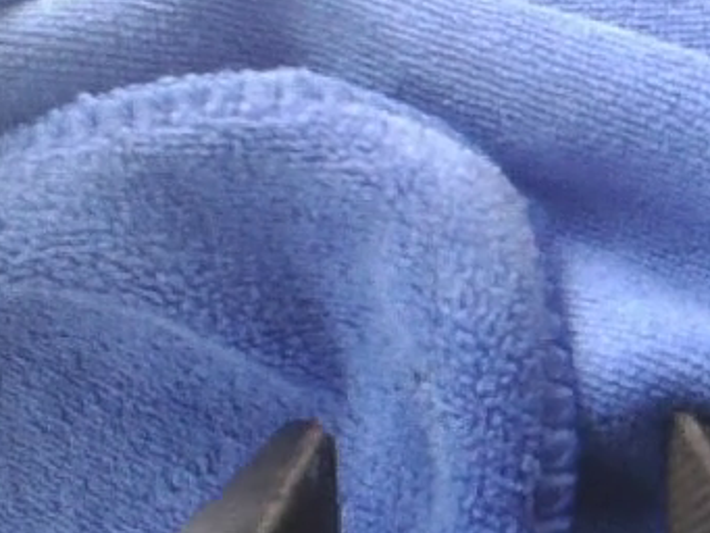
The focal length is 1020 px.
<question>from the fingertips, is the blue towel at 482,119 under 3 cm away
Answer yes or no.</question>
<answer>No</answer>
